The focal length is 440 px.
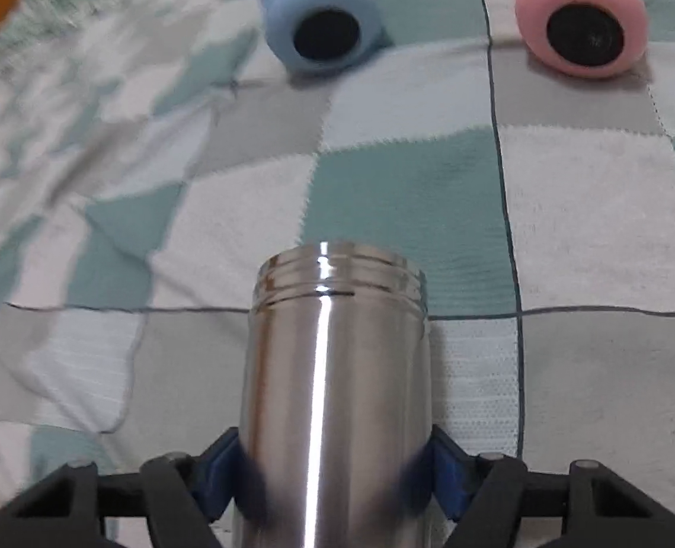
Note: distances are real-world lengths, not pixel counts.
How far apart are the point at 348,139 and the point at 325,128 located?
0.070 feet

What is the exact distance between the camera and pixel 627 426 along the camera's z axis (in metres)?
0.129

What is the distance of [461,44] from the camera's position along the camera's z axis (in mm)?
261

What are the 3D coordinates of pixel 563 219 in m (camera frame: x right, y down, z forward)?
(0.101, -0.027, 0.180)

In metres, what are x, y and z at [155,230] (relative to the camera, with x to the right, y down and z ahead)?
(-0.118, -0.030, 0.270)

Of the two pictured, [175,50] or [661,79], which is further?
[175,50]

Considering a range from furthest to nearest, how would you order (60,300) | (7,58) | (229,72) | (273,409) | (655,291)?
(7,58), (229,72), (60,300), (655,291), (273,409)

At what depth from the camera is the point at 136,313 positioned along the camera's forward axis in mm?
244

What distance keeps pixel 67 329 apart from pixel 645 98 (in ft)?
1.294

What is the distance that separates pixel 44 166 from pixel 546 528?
0.567m

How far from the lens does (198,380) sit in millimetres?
204

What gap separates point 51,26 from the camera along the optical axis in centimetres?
79.9

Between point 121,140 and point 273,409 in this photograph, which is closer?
point 273,409

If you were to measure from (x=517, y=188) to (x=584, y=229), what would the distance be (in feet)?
0.124

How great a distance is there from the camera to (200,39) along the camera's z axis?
1.358 ft

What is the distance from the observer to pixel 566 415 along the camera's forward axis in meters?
0.141

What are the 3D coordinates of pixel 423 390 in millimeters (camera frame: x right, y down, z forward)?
(23, 31, 116)

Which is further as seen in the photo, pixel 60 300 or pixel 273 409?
pixel 60 300

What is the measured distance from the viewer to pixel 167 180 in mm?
297

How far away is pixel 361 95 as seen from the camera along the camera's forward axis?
0.871ft

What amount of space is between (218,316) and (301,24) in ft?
0.639

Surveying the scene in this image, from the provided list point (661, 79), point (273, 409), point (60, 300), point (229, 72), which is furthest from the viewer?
point (229, 72)

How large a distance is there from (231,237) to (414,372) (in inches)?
6.18
